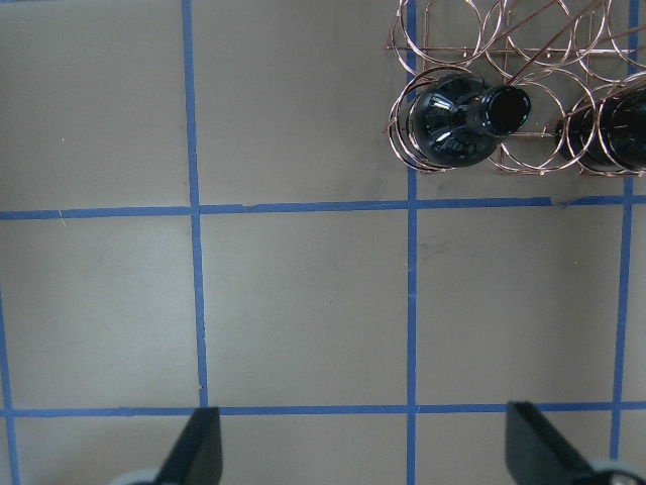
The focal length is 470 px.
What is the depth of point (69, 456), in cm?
57.3
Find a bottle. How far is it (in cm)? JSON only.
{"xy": [460, 116], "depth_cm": 32.8}
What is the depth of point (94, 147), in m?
0.53
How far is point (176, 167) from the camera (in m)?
0.53
